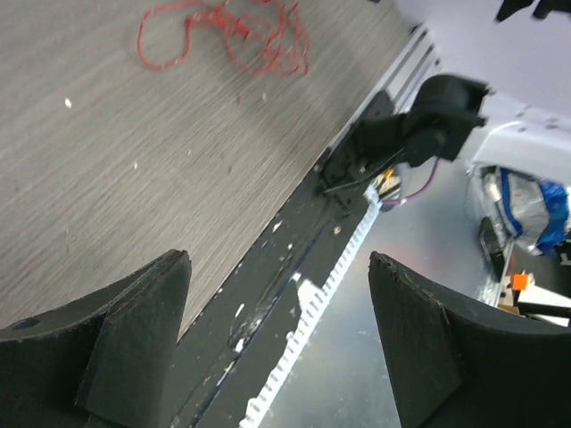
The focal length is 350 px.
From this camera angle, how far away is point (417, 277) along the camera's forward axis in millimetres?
108

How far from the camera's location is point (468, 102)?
0.363 meters

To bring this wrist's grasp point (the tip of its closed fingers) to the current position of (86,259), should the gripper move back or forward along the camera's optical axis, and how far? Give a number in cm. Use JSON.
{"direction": "forward", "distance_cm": 10.2}

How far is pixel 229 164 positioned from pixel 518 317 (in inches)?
11.38

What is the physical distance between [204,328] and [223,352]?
0.104 feet

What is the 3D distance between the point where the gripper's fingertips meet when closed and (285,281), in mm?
232

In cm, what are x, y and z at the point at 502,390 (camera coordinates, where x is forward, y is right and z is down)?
(6.1, 3.8, 3.1)

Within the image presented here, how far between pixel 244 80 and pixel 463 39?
1.511ft

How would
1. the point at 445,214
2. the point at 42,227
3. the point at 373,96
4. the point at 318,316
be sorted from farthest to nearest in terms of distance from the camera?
the point at 445,214 > the point at 373,96 > the point at 318,316 > the point at 42,227

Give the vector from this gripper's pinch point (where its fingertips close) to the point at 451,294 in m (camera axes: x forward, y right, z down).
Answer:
(-0.055, 0.048, 0.003)

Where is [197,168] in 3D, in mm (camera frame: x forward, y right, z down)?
(314, -79, -42)

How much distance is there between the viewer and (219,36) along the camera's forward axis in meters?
0.335

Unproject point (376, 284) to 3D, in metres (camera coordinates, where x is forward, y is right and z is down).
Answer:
(0.135, 0.035, 0.027)

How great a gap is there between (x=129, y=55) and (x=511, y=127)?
1.177ft

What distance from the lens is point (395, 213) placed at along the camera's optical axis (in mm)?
526

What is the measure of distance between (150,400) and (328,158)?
1.182 feet

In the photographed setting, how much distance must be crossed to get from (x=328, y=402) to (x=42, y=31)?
0.444 m

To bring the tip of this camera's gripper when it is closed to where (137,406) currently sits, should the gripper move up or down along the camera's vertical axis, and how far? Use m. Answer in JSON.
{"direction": "down", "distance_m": 0.034}

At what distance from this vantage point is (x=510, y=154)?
1.169 ft

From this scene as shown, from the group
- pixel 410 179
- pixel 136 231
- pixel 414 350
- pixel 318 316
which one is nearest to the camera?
pixel 414 350

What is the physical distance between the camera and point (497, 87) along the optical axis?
0.636 meters

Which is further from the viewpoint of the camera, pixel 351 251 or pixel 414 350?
pixel 351 251

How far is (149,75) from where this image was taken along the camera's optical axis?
0.288 meters

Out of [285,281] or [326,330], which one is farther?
[326,330]

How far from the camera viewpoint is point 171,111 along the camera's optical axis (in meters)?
0.300

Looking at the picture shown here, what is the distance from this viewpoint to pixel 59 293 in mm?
238

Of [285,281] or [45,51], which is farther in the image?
[285,281]
